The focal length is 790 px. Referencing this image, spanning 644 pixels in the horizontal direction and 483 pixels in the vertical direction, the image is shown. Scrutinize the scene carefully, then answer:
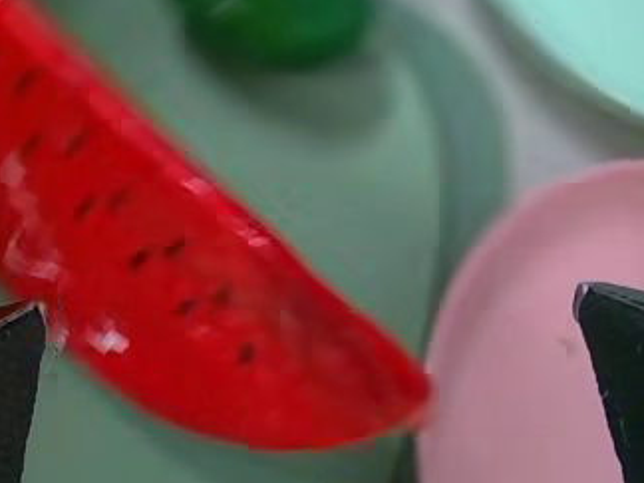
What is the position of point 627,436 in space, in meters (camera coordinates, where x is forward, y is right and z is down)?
(0.094, 0.035, 0.023)

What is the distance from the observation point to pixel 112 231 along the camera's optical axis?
0.17 m

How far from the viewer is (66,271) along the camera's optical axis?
176mm

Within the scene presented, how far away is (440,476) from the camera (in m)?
0.21

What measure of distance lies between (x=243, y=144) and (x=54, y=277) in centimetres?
8.5

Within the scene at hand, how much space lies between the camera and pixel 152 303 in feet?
0.56

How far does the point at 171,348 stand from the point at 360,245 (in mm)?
85

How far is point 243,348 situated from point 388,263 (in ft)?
0.28

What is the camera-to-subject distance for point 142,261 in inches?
6.60

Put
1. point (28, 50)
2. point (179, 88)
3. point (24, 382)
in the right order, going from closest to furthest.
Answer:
point (24, 382) → point (28, 50) → point (179, 88)

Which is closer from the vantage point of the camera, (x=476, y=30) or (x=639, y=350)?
(x=639, y=350)

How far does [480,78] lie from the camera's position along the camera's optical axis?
28.0 cm

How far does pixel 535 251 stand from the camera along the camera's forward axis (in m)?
0.25

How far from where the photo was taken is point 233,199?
6.31 inches

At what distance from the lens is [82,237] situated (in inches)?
6.71

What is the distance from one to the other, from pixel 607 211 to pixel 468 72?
0.07 m

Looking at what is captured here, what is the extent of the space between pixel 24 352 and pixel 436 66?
214mm

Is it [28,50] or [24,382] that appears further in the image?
[28,50]

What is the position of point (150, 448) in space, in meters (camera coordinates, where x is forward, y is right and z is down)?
(0.204, -0.046, 0.055)

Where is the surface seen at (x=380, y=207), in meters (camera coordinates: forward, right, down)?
(0.248, 0.018, -0.010)

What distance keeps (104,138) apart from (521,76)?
17.6 cm

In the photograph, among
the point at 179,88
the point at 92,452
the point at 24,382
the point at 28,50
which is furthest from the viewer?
the point at 179,88

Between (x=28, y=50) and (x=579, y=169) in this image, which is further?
(x=579, y=169)
